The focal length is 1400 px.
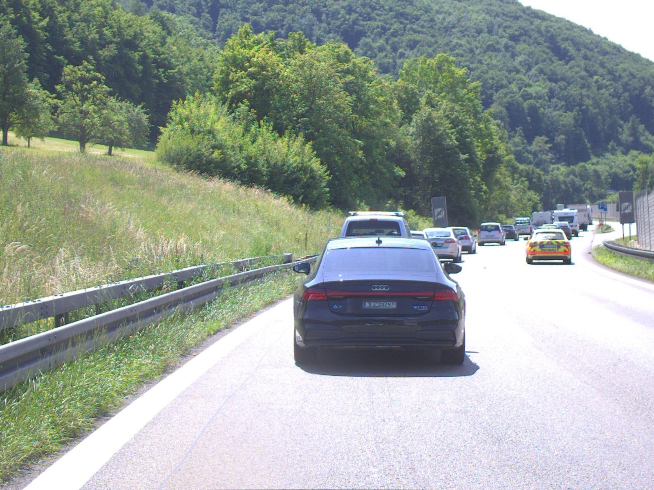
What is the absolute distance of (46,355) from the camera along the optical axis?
10.5m

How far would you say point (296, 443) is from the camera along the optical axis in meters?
10.0

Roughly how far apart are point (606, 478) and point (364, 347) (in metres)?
5.60

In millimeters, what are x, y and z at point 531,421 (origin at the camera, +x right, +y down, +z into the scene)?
(1633, 1402, 11210)

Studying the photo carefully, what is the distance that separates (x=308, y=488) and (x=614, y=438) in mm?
3021

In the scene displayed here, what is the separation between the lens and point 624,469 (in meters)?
9.01

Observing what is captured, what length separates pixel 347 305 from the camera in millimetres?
14289

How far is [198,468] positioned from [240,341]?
977cm

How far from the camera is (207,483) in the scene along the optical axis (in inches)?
331

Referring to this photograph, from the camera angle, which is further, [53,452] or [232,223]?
[232,223]

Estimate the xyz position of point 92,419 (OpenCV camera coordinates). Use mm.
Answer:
(-1732, 1286, 10358)

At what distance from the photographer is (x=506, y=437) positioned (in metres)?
10.2

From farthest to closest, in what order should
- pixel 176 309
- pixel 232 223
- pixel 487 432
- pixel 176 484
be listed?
pixel 232 223
pixel 176 309
pixel 487 432
pixel 176 484

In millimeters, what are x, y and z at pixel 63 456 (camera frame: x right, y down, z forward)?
(-1707, 1365, 9071)

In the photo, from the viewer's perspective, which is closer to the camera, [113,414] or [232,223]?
[113,414]

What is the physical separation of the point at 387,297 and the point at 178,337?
7.41ft

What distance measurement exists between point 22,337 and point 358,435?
263 cm

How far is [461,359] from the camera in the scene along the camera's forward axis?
1473cm

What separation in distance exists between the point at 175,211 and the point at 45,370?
129 ft

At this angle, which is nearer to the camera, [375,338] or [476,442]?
[476,442]

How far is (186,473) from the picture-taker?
8.76 metres

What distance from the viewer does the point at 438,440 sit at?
1015cm

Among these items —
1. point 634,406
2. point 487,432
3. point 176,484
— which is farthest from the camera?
point 634,406
